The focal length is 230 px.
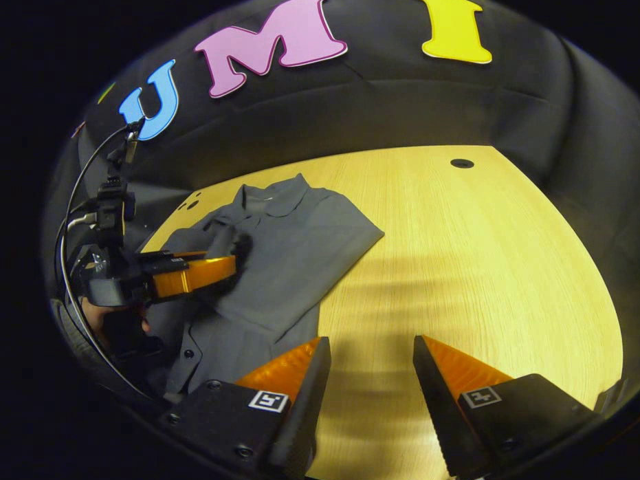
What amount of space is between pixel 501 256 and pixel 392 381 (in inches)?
8.52

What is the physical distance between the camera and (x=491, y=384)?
0.183 feet

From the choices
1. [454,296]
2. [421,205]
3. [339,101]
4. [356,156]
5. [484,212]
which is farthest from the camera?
[356,156]

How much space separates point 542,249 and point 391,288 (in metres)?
0.229

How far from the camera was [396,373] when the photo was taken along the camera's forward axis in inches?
6.34

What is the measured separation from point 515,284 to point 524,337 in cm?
7.7

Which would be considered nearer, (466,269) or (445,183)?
(466,269)

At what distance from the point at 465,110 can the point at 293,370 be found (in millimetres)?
636

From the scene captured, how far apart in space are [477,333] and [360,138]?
0.566 metres

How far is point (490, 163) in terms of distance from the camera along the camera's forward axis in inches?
14.89

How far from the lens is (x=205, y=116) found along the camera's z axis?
483 millimetres

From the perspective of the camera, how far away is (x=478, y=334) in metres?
0.156

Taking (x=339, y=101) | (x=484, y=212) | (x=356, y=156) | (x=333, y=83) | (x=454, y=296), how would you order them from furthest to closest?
(x=356, y=156) → (x=339, y=101) → (x=333, y=83) → (x=484, y=212) → (x=454, y=296)

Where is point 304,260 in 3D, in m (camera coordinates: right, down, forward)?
(-0.021, 0.032, 0.301)

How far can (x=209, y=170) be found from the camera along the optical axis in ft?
2.327

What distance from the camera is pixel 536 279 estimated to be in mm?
165

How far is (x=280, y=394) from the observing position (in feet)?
0.227

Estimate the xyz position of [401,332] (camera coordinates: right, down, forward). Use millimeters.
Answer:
(78, 105, 192)

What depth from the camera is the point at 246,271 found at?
32.5cm

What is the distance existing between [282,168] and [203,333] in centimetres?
56.7

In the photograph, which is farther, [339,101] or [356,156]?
[356,156]

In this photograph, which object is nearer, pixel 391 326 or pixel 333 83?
pixel 391 326

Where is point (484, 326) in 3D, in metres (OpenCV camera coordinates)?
(0.159, 0.098, 0.159)
